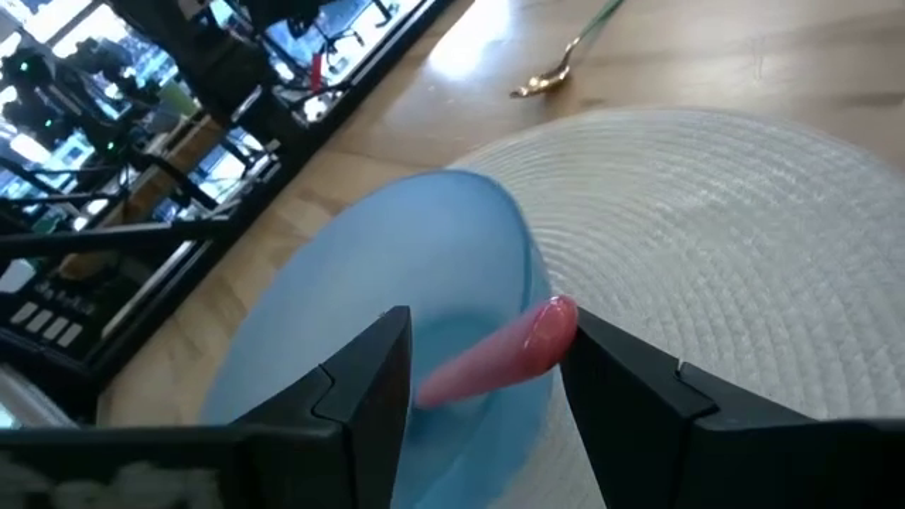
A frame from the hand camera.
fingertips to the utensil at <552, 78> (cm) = 27
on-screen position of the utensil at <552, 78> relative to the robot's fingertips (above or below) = above
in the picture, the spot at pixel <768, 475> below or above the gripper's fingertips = below
